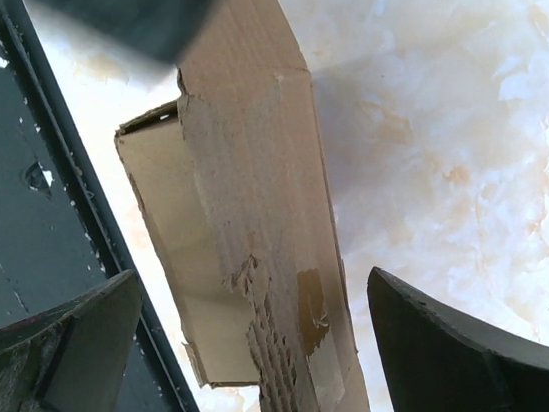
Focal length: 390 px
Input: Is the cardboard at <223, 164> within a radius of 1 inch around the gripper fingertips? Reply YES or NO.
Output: NO.
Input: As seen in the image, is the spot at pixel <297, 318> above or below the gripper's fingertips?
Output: Below.
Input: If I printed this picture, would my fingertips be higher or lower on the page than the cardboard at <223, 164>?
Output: Lower.
